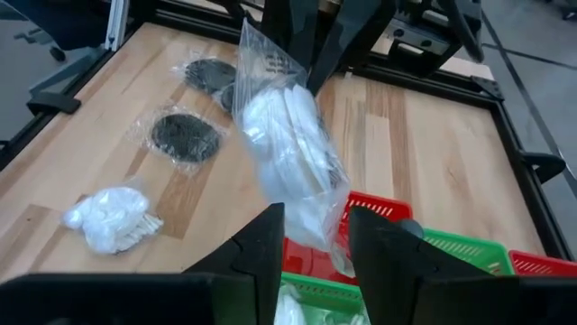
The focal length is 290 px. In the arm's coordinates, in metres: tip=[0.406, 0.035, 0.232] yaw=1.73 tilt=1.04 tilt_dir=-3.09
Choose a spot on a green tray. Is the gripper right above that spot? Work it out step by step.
Green tray: at (483, 253)
Where the gripper would land: (303, 240)
Offset right in the picture: about 0.264 m
Offset up in the picture: about 0.081 m (measured in the arm's xy plane; from this camera angle, the point appears below the landing spot)
Picture right, in the arm's axes = (cos(yaw), sin(yaw)) = (cos(1.73), sin(1.73)) = (-0.159, 0.987)
Picture up, in the arm's axes = (-sin(yaw), cos(yaw)) = (-0.987, -0.159)
Move = offset right * picture right + offset up * picture up = 0.264 * (-0.159, 0.987) + 0.081 * (-0.987, -0.159) = (-0.122, 0.248) m
Goal = tip + move = (0.406, 0.035) + (-0.122, 0.248) = (0.284, 0.283) m
Distance to move = sqrt((-0.122)^2 + 0.248^2) = 0.276 m
Lined up (within 0.02 m)? 0.276 >= 0.02, so no
